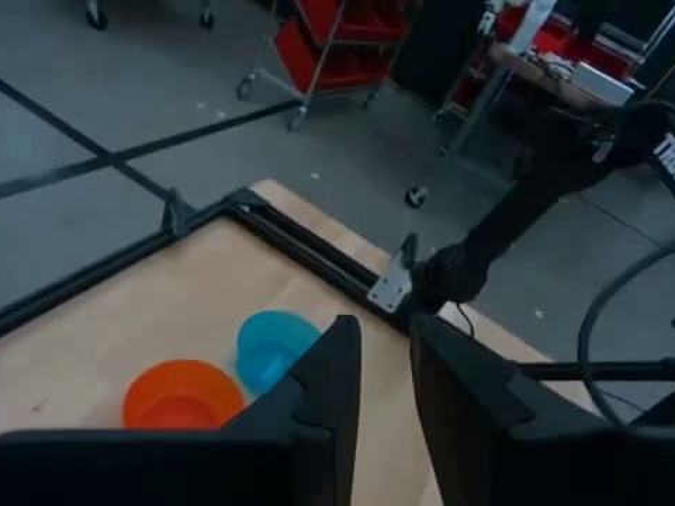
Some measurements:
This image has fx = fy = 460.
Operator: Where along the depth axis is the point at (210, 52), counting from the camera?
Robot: 148.3 inches
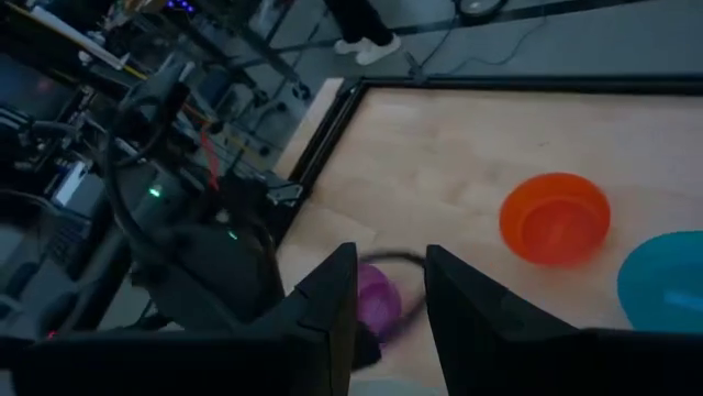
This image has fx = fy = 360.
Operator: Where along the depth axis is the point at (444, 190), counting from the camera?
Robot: 23.0 inches
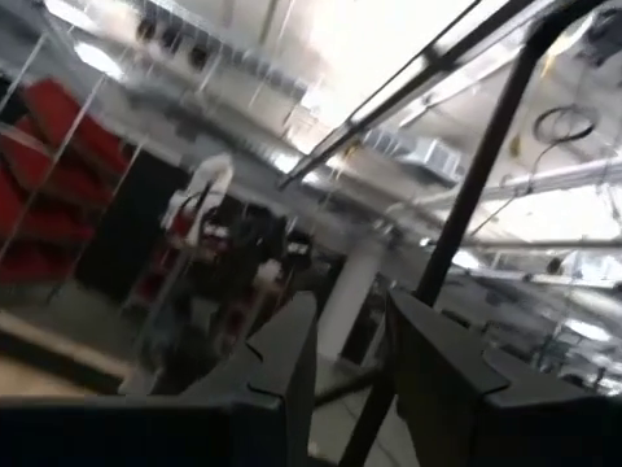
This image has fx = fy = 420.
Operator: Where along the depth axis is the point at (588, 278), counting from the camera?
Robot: 170.1 inches
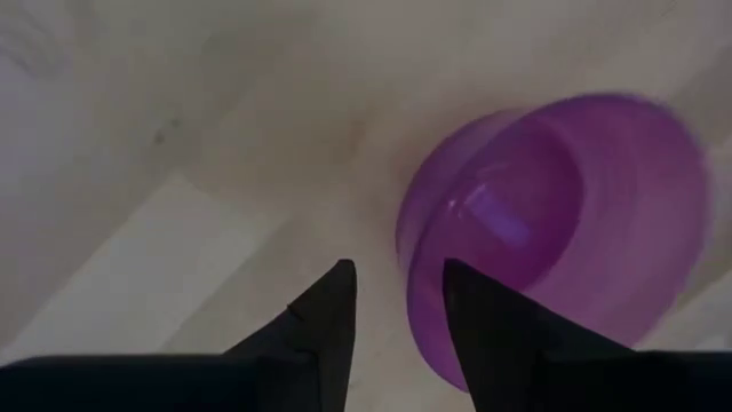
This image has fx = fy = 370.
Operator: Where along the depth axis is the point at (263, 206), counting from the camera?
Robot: 5.9 inches
